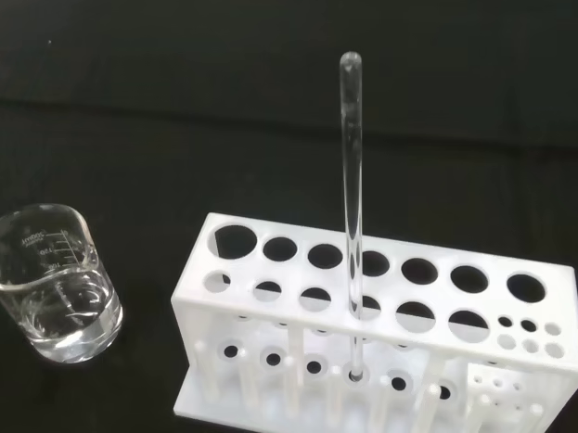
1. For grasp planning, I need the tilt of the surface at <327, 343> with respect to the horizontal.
2°
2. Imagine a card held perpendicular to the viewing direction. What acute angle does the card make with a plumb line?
48°
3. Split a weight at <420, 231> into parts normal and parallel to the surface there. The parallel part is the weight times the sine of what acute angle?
0°
